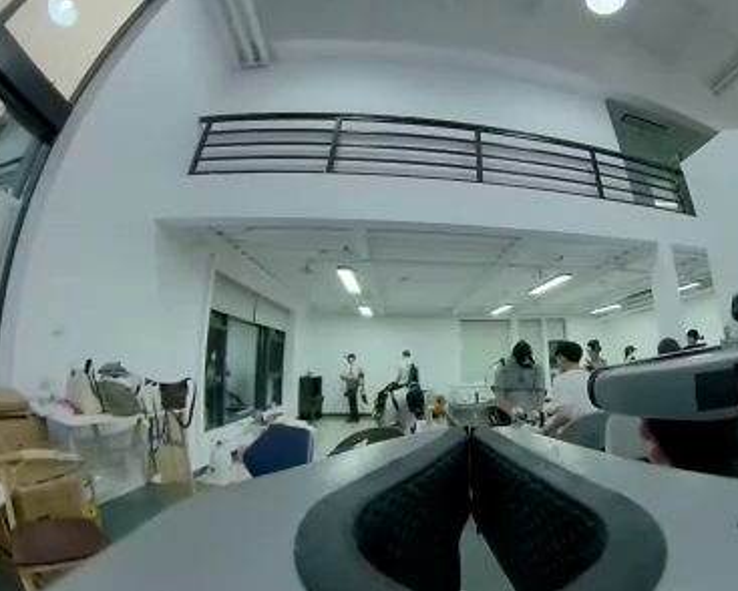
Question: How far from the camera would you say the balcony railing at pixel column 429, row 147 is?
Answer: The balcony railing at pixel column 429, row 147 appears at a camera distance of 3.37 m.

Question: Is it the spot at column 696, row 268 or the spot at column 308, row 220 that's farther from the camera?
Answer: Between the spot at column 696, row 268 and the spot at column 308, row 220, the object deeper in the scene is the spot at column 696, row 268.

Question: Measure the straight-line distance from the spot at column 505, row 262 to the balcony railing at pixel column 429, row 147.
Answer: A straight line from the spot at column 505, row 262 to the balcony railing at pixel column 429, row 147 would be 2.12 m long.

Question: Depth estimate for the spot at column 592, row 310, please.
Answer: The z-distance from the camera to the spot at column 592, row 310 is 5.80 m.

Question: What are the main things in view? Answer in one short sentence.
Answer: A large white room with an upper balcony, people, chairs, windows, ceiling lights, cardboard boxes and a table with bags on it.

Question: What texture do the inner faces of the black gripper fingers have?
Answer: A raised, bumpy grid-like texture

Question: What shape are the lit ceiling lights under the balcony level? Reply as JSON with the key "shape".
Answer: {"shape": "long rectangle"}

